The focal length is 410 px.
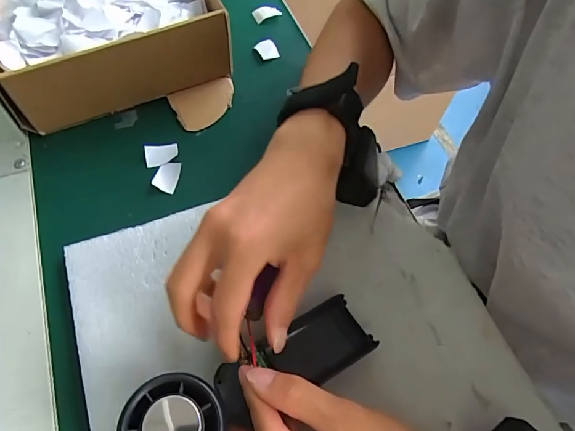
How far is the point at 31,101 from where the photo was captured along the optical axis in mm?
327

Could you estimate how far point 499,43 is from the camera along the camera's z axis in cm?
27.7

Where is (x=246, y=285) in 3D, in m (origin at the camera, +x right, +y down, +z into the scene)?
(-0.023, 0.038, 0.222)

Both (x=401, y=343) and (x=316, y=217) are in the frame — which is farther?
(x=401, y=343)

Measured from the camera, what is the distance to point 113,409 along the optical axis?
0.839ft

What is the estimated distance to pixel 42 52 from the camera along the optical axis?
328 millimetres

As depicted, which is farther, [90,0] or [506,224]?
[90,0]

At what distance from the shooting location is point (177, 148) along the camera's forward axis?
0.36 m

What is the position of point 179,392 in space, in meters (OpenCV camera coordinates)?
(-0.059, 0.096, 0.217)

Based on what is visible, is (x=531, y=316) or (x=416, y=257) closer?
(x=531, y=316)

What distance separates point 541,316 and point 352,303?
116mm

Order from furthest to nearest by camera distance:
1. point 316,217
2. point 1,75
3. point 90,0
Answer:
point 90,0 > point 1,75 > point 316,217

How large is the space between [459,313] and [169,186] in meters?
0.25

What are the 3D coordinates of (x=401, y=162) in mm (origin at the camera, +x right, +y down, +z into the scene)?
(358, -168, 1336)

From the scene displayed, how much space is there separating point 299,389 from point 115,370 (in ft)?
0.44

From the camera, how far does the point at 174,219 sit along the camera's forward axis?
1.056ft

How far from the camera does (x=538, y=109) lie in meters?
0.24

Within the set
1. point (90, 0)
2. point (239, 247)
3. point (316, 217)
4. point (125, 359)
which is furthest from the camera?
point (90, 0)

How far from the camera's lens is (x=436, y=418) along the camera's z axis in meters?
0.27

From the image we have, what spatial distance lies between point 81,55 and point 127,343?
0.745 feet

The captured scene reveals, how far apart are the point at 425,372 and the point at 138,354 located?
0.20 meters

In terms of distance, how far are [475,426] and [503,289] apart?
0.09 metres

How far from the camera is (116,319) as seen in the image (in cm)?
28.3
